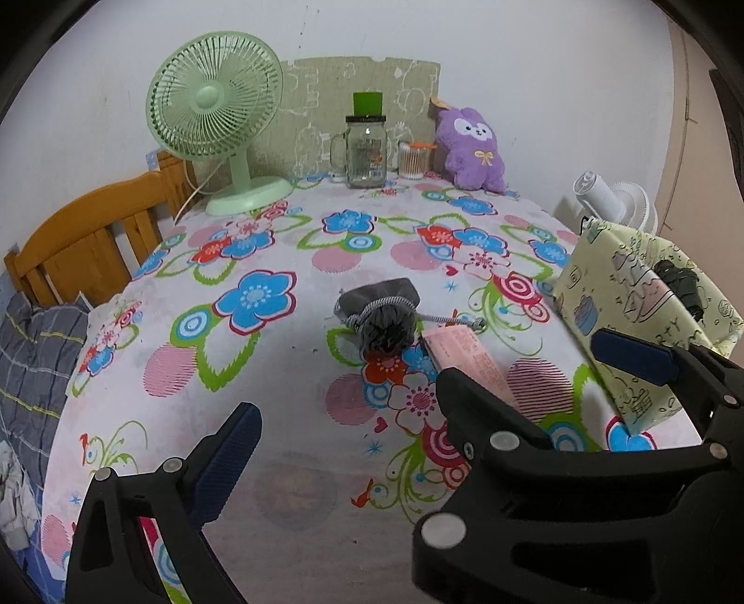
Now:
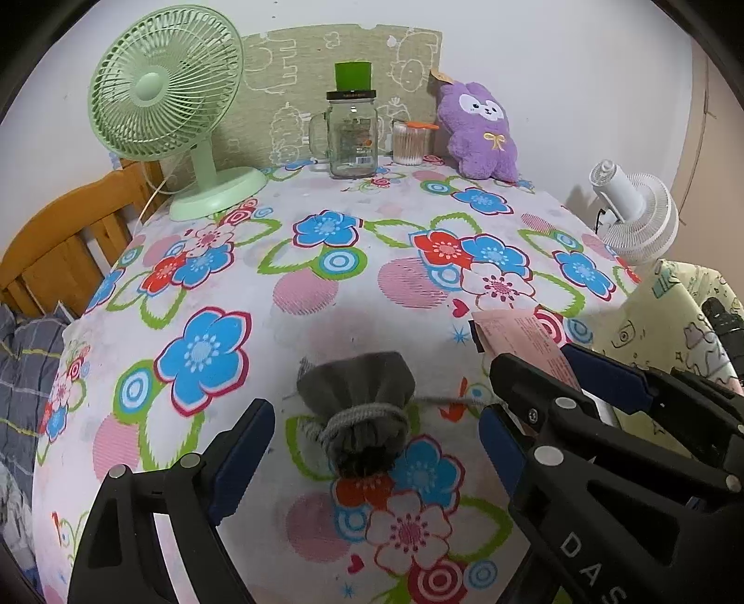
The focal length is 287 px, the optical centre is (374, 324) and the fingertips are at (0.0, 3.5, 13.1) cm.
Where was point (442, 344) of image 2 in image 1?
[438, 289]
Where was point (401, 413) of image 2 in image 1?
[412, 304]
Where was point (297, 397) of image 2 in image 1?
[335, 318]
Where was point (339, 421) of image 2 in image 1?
[371, 306]
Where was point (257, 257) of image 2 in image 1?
[295, 239]
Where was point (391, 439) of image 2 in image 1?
[406, 317]
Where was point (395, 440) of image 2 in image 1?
[408, 318]
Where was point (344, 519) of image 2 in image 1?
[371, 391]
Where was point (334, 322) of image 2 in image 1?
[360, 277]
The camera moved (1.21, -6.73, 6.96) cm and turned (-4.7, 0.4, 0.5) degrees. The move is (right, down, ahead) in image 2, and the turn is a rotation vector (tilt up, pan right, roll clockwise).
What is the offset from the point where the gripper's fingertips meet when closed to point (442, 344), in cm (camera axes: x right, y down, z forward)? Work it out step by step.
Match in image 1: (438, 289)
Lens distortion: small
With the camera's turn undone = (438, 289) rotated by (4.7, -0.4, -0.5) degrees = (436, 264)
Parallax in y = 264 − 344 = -80 px
Pixels from centre = 264 − 324 = -60 px
Depth = (focal length × move down − pixels from centre × move ahead) / parallax = (287 × (-6.73) − (-60) × 6.96) / (-80) = (-1931.51 − (-417.6)) / (-80) = -1513.91 / (-80) = 18.9 cm
Right of the camera = (x − centre x) × depth / focal length = (442 − 374) × 18.9 / 287 = 4.5 cm
Down from the camera = (y − centre y) × depth / focal length = (344 − 324) × 18.9 / 287 = 1.3 cm
From the fingertips = (right, down, depth) − fingertips = (4.5, 1.3, 18.9) − (0.0, 3.5, 13.1) = (4.5, -2.2, 5.8) cm
Would closing now pinch that exact spot? no
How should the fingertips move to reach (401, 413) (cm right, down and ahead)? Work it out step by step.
Match in image 1: (412, 304)
Lens distortion: small
With the camera's turn undone = (412, 304) rotated by (4.7, -0.4, -0.5) degrees = (410, 280)
Parallax in y = 280 − 413 = -133 px
Pixels from centre = 280 − 324 = -44 px
Depth = (focal length × move down − pixels from centre × move ahead) / parallax = (287 × (-6.73) − (-44) × 6.96) / (-133) = (-1931.51 − (-306.24)) / (-133) = -1625.27 / (-133) = 12.2 cm
Right of the camera = (x − centre x) × depth / focal length = (401 − 374) × 12.2 / 287 = 1.1 cm
Down from the camera = (y − centre y) × depth / focal length = (413 − 324) × 12.2 / 287 = 3.8 cm
From the fingertips = (right, down, depth) − fingertips = (1.1, 3.8, 12.2) − (0.0, 3.5, 13.1) = (1.1, 0.3, -0.9) cm
Would closing now pinch that exact spot? yes
